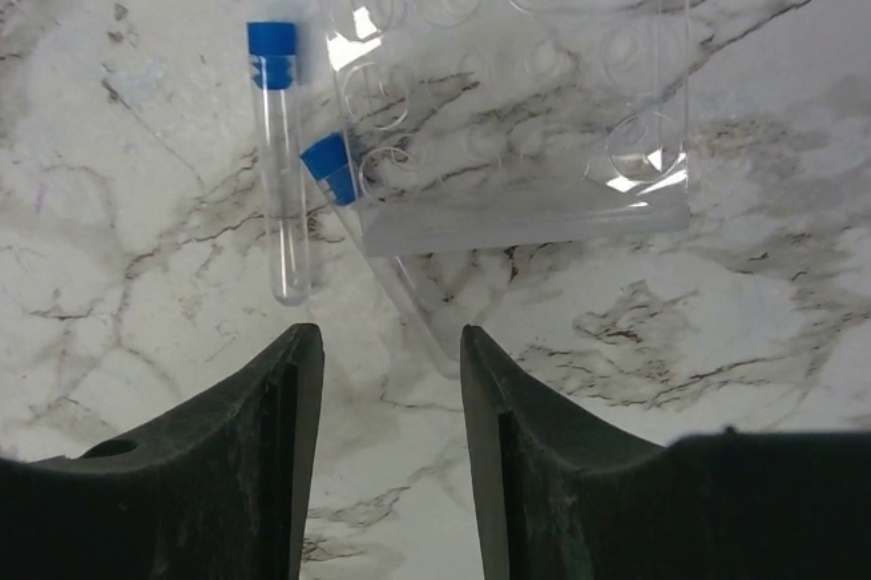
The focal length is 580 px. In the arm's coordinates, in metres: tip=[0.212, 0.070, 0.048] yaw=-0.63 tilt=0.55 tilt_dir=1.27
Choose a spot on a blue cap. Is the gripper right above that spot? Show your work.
Blue cap: pixel (326, 154)
Going straight down, the gripper lands at: (416, 285)
Error right in the picture ≈ -0.024 m
Error up in the picture ≈ 0.042 m
Picture right, in the arm's axes = (cos(yaw), sin(yaw)) = (cos(-0.63), sin(-0.63)) = (0.808, -0.589)
Picture up, in the arm's axes = (-sin(yaw), cos(yaw)) = (0.589, 0.808)
Move = error right × picture right + error up × picture up = -0.024 × (0.808, -0.589) + 0.042 × (0.589, 0.808) = (0.005, 0.048) m
Target = tip + move = (0.212, 0.070) + (0.005, 0.048) = (0.217, 0.118) m
Length of the move = √(0.005² + 0.048²) = 0.048 m
Lined up (within 0.02 m)? 0.048 ≥ 0.02, so no
